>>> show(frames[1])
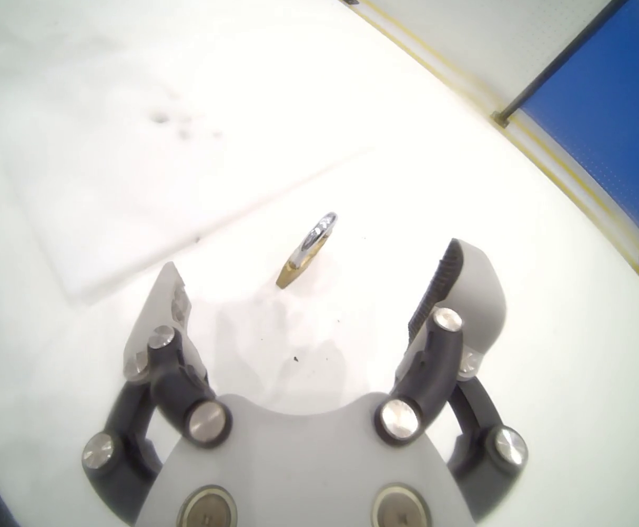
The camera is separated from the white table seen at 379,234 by 22.5 cm.
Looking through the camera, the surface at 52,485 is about 11.0 cm away.
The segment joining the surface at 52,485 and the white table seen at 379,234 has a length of 25.8 cm.
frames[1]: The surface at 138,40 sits 22.9 cm from the camera.
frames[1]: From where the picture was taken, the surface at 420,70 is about 36.8 cm away.
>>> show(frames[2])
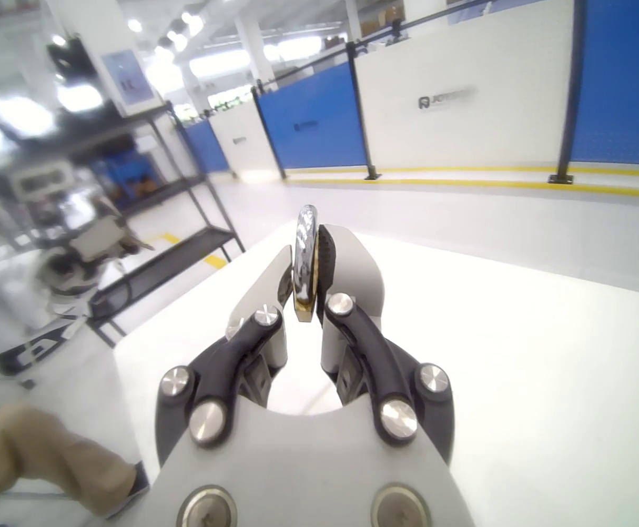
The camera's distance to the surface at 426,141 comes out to 206.4 cm.
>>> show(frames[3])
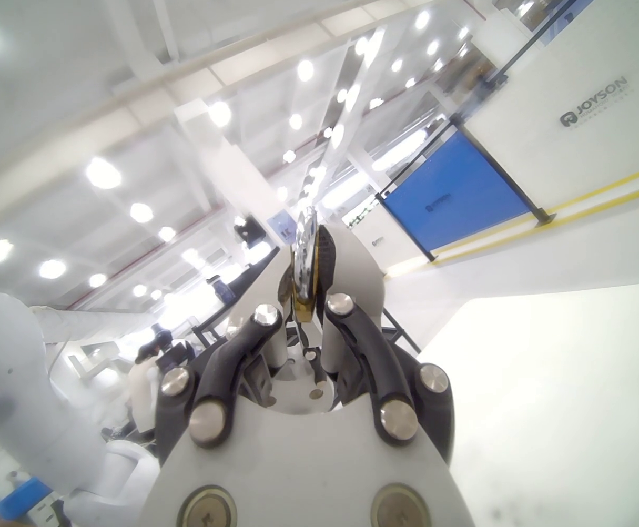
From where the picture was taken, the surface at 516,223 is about 229.1 cm away.
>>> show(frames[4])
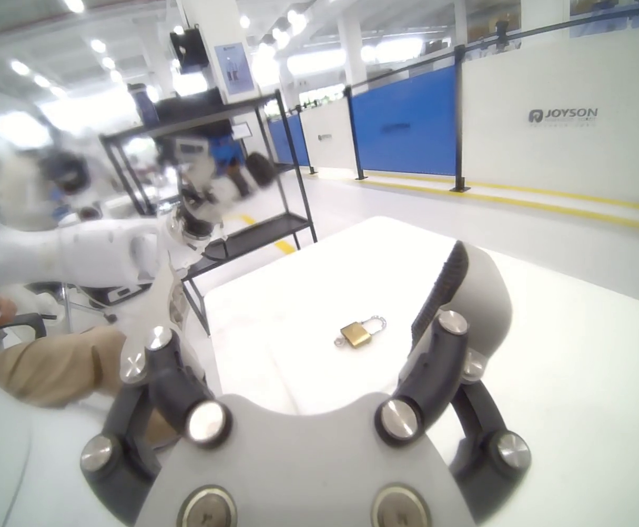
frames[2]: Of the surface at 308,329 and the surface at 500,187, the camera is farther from the surface at 500,187.
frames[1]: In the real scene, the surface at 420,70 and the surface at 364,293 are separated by 38.3 cm, point to point.
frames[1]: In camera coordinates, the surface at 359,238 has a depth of 21.7 cm.
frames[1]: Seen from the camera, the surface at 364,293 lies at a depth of 20.0 cm.
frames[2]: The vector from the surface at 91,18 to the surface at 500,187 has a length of 407.5 cm.
